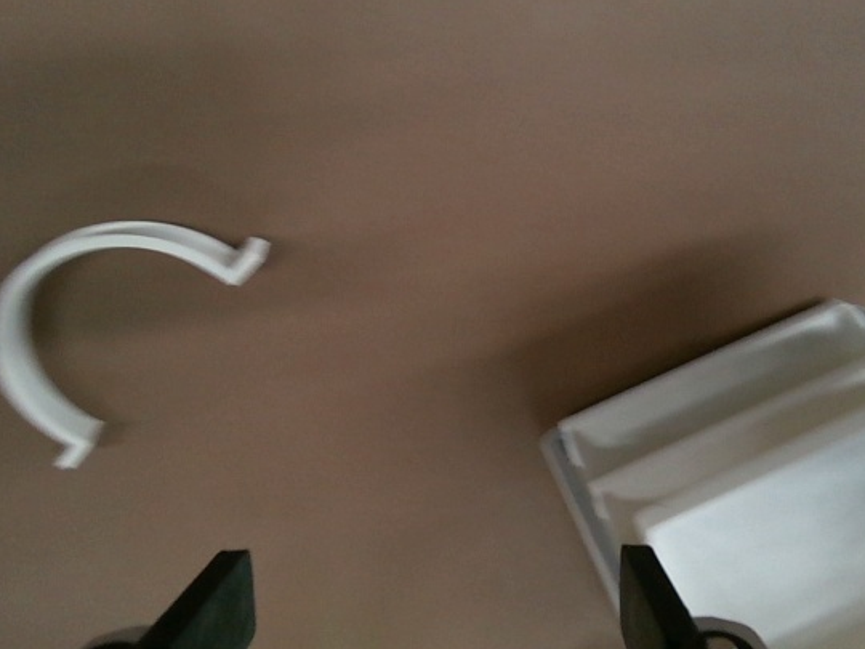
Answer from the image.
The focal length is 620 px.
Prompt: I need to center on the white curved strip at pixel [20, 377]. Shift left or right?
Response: Left.

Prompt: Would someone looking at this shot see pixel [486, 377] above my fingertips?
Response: Yep.

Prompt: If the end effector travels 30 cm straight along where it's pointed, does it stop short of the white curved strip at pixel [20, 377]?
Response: Nope.

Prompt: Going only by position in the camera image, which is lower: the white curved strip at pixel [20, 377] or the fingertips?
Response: The fingertips.

